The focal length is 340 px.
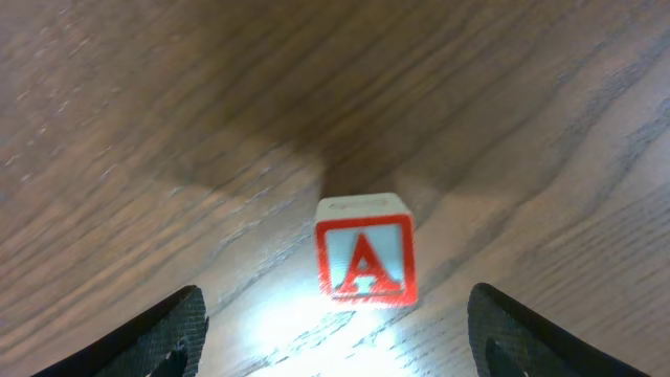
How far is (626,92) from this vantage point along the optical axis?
12.1cm

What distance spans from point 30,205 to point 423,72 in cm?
15.8

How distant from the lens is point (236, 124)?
12.5cm

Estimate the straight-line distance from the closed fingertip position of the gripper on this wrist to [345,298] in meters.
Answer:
0.009

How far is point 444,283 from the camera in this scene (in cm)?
13.5

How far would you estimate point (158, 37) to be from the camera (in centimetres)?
11.9

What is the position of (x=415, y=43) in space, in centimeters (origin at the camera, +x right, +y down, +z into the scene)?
(2.9, -5.0, 11.9)

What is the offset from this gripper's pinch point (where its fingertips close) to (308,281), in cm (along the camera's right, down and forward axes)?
(-0.9, 0.3, 4.1)

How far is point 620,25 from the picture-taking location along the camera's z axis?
4.61 inches

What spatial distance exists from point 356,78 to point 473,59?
42mm

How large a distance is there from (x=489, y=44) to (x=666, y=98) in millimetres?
67

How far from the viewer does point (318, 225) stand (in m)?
0.099

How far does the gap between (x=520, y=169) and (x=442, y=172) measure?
2.9 cm

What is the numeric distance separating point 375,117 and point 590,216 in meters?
0.092

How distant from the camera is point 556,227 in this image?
130 millimetres

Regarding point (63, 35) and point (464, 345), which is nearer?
point (63, 35)

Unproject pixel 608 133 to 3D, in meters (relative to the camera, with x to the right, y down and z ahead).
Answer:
(0.102, -0.020, 0.124)

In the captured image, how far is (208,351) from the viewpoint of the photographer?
142mm

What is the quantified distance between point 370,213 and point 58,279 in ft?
0.429

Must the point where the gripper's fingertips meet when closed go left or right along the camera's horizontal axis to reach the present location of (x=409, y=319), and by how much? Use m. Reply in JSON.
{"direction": "right", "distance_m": 0.032}

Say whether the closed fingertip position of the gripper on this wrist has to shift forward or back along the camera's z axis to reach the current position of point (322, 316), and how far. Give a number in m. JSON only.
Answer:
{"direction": "forward", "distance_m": 0.044}

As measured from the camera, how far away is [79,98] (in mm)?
123

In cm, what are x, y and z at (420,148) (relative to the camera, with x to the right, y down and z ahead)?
(3.3, -1.4, 12.6)
